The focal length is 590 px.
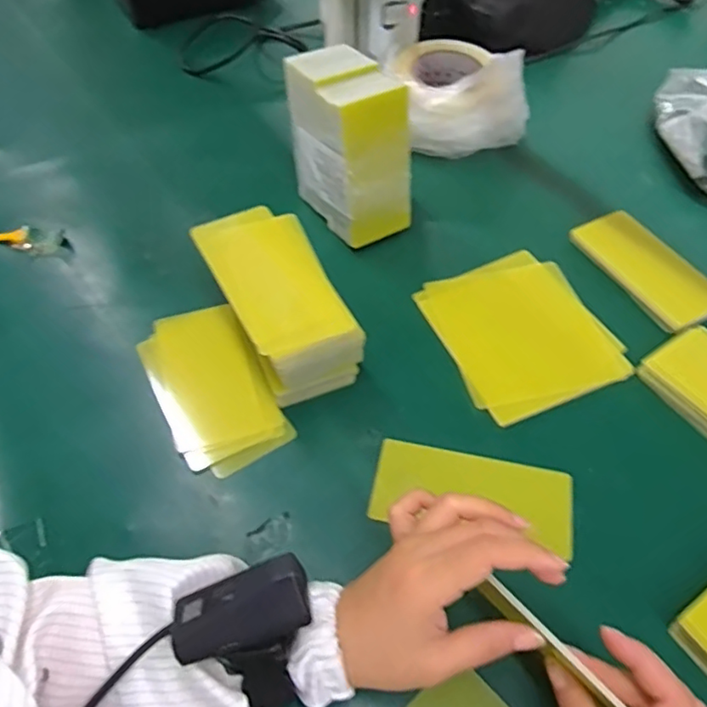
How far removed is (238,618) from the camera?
0.288 meters

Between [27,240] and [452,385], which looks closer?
[452,385]

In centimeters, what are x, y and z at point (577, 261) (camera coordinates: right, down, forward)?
(22.3, -9.2, 58.5)

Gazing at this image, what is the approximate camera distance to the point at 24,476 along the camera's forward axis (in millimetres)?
436

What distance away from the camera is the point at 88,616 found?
1.032 ft

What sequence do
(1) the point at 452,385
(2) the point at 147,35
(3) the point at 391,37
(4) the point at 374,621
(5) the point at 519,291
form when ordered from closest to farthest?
1. (4) the point at 374,621
2. (1) the point at 452,385
3. (5) the point at 519,291
4. (3) the point at 391,37
5. (2) the point at 147,35

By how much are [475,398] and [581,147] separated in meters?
0.390

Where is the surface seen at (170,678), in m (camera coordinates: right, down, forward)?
(-0.096, 0.170, 0.308)

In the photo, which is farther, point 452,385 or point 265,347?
point 452,385

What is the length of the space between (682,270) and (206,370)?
45.2 cm

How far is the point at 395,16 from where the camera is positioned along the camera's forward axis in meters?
0.695

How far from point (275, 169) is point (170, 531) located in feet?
1.374

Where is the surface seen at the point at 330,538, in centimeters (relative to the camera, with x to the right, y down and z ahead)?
(-1.7, 13.1, 41.8)

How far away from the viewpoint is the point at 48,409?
0.471 meters

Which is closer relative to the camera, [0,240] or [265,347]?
[265,347]

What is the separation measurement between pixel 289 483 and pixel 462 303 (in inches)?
9.13

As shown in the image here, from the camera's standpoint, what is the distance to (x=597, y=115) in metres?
0.720

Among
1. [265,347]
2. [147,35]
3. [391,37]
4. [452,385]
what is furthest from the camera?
[147,35]

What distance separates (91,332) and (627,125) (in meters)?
0.648

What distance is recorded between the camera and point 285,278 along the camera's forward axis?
0.462 meters

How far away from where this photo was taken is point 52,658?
30.5 cm

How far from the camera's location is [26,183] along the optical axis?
24.97 inches

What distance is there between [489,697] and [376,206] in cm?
41.8
